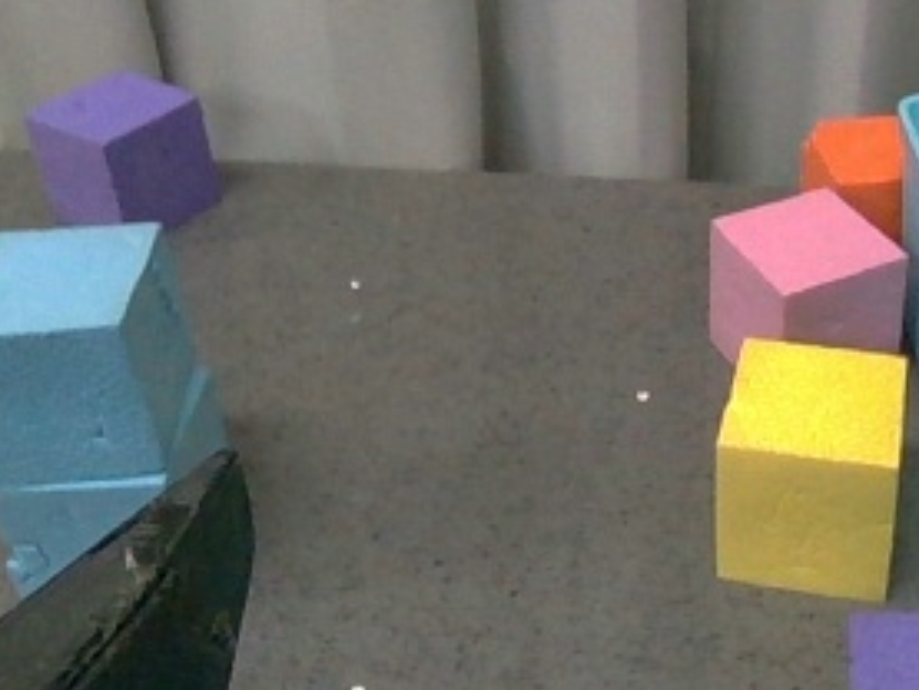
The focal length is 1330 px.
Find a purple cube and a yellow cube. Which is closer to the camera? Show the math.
Purple cube: at (121, 150), depth ≈ 63.1 cm
Yellow cube: at (807, 449), depth ≈ 43.0 cm
Compare the depths: 43.0 < 63.1
Closer: yellow cube
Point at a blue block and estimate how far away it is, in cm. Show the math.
Pixel: (64, 359)
Opposite edges: (53, 228), (72, 480)
Size in pixels = √((72 − 53)² + (480 − 228)²) = 253 px
True size ≈ 8.0 cm
Depth = focal length × true size / size in pixels = 1330 × 8.0 / 253 = 42.1 cm
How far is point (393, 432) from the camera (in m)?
0.533
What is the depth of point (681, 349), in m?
0.578
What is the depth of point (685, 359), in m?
0.573
